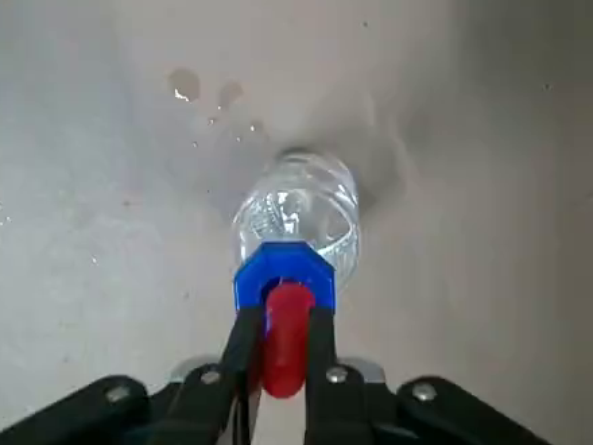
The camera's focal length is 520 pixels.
**Robot, how far up or down in your own frame do you need to shift to line up with the red rubber bulb?**
7 mm up

**Estimate depth: the red rubber bulb.**
~159 mm

